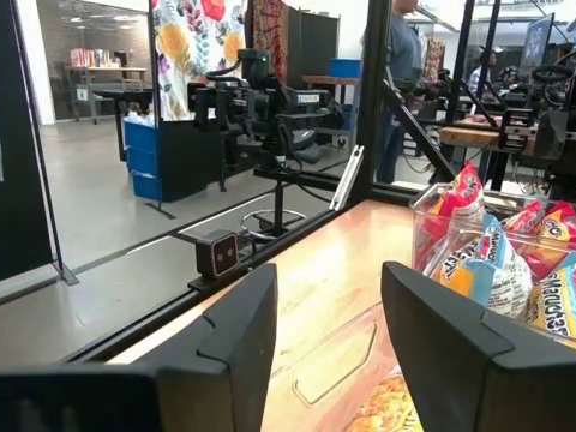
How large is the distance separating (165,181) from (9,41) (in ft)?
5.299

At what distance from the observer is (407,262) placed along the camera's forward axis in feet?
1.743

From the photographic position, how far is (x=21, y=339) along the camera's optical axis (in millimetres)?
1610

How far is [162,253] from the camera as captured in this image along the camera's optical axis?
235.8cm

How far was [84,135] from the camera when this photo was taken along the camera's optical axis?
16.128 ft

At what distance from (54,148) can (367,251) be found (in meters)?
5.181

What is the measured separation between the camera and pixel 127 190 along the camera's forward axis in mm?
3471

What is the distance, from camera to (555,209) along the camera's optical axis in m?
0.475

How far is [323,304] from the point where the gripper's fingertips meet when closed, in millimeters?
337

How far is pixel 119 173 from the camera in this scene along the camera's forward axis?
154.85 inches

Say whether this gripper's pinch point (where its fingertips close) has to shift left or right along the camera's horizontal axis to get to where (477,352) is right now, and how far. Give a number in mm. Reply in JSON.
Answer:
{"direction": "right", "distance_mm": 17}

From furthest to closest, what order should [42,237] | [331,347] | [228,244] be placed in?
[42,237] → [228,244] → [331,347]

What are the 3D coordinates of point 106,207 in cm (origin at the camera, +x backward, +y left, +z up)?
(-306.6, 142.7, 7.0)

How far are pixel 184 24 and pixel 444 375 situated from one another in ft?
10.773

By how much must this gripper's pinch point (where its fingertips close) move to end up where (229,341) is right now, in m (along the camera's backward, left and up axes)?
(0.047, 0.022, -0.001)

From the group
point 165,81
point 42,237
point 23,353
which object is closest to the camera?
point 23,353

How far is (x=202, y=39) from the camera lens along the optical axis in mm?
3060

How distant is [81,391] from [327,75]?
181.83 inches

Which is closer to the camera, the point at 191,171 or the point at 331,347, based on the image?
the point at 331,347

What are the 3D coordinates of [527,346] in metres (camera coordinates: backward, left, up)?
(-0.059, -0.037, -0.020)

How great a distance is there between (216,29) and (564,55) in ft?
10.095

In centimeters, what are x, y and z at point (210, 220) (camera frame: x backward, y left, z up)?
(-289.2, 57.2, -3.1)

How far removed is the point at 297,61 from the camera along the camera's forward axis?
3964mm

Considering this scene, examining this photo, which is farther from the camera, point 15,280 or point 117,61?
point 117,61

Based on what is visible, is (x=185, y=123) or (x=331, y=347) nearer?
(x=331, y=347)

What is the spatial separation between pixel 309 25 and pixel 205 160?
1.800 meters

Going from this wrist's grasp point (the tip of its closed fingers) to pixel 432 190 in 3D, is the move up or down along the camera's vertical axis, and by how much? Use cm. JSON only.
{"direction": "up", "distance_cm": 5.3}
